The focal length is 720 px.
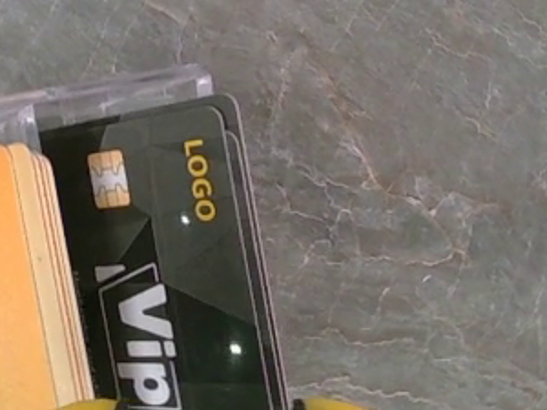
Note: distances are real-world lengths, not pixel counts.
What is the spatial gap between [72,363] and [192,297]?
1.00 inches

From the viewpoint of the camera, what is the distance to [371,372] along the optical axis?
21.9cm

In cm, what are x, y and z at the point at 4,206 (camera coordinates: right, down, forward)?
(-4.9, 0.0, 12.6)

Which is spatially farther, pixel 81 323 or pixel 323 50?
pixel 323 50

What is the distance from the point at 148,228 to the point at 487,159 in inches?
5.23

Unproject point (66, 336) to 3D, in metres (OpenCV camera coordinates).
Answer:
(-0.038, 0.024, 0.130)

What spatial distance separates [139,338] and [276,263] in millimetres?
74

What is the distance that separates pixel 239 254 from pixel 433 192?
0.108 meters

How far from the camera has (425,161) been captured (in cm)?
22.2

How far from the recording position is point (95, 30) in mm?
185

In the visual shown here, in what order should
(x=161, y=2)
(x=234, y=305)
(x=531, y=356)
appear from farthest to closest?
(x=531, y=356) → (x=161, y=2) → (x=234, y=305)

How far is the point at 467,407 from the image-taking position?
23.1 cm

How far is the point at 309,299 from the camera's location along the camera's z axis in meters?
0.211

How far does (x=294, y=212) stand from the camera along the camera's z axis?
20.8 centimetres

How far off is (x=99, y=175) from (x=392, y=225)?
11.0 centimetres

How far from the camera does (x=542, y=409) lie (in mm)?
241

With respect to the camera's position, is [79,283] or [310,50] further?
[310,50]

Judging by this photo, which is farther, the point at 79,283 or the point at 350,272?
the point at 350,272

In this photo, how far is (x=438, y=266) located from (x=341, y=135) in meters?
0.051

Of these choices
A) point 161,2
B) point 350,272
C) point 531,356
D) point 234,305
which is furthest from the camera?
point 531,356

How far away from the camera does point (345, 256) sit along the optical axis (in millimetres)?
214

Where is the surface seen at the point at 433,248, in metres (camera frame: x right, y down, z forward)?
(0.048, 0.013, 0.224)

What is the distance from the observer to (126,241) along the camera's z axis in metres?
0.135
